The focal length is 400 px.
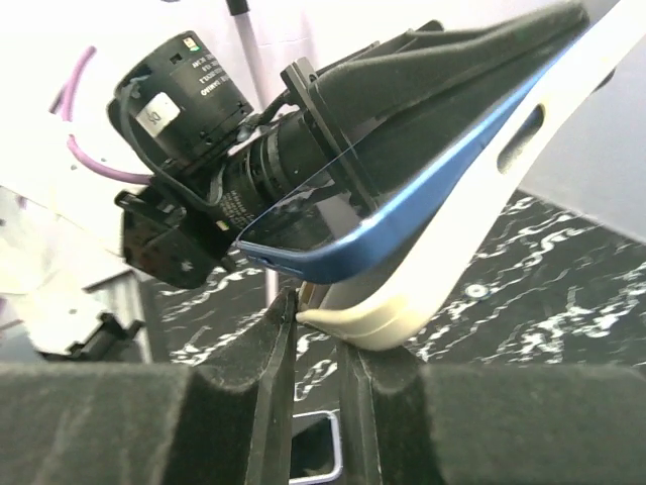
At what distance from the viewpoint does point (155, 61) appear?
0.195m

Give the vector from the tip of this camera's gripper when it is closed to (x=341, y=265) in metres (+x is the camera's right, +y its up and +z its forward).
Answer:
(0.005, 0.016, -0.078)

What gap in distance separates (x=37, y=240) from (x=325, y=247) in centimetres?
43.7

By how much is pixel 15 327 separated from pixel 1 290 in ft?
1.433

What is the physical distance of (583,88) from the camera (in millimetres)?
95

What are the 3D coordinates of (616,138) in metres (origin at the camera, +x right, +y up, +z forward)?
(0.439, 0.161, 0.587)

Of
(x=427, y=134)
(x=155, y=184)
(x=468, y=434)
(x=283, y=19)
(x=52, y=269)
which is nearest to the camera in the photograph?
(x=468, y=434)

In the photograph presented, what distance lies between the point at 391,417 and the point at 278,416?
0.040 m

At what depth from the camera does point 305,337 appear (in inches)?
22.68

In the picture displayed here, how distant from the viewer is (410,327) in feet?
0.242

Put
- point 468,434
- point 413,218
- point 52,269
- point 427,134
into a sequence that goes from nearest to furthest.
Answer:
point 468,434, point 413,218, point 427,134, point 52,269

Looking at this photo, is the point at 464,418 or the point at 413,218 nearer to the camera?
the point at 464,418

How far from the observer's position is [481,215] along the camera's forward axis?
78mm

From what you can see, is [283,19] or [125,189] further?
[283,19]

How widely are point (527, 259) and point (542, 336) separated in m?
0.156

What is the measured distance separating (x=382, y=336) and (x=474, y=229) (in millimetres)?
28

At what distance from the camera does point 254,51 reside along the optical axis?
50.4 centimetres

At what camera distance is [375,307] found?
0.072 metres

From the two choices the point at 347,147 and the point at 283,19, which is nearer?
the point at 347,147

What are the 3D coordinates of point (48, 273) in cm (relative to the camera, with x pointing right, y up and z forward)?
(-29.1, -2.8, 41.4)

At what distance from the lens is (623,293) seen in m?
0.535

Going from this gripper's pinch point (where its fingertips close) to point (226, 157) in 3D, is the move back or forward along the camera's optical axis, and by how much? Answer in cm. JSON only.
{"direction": "forward", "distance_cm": 8.2}

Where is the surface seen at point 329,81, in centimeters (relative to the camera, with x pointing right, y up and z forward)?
(0.2, 5.9, 14.0)

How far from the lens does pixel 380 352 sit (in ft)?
0.284

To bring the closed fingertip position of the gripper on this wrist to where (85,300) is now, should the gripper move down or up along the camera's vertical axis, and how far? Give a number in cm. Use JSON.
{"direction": "down", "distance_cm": 4.3}

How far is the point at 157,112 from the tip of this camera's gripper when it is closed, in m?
0.133

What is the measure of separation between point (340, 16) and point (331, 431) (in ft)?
2.327
